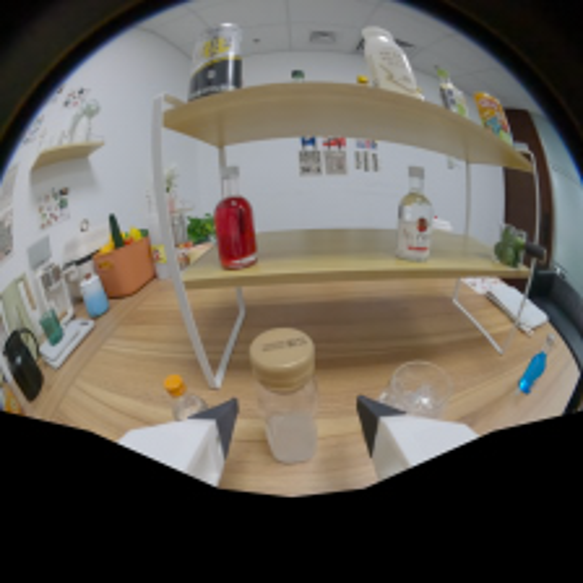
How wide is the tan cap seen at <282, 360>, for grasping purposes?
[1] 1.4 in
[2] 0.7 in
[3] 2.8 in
1
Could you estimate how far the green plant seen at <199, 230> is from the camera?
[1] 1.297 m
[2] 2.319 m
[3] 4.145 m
1
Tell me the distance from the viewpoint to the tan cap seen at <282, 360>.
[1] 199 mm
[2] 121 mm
2
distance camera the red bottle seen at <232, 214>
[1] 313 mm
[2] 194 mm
2
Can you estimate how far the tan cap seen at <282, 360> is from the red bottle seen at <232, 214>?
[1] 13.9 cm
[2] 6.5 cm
1
